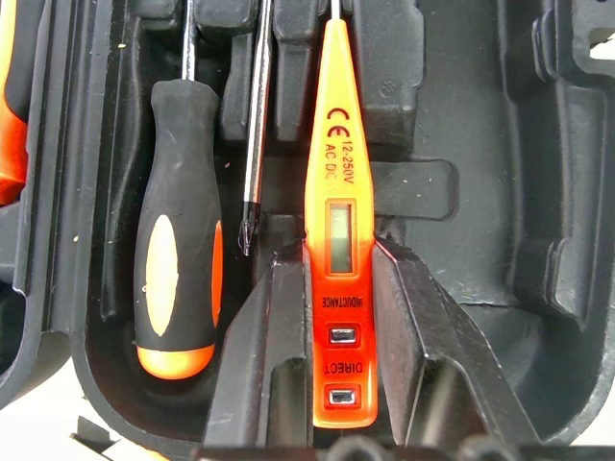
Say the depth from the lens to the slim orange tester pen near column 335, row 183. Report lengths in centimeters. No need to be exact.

Around 10 cm.

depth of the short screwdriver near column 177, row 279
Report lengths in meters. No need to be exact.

0.10 m from the camera.

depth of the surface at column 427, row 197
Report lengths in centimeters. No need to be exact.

That's 12 cm.

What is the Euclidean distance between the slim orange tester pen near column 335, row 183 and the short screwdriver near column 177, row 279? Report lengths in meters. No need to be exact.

About 0.05 m.

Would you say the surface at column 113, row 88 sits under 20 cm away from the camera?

yes

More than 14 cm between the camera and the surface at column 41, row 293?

no

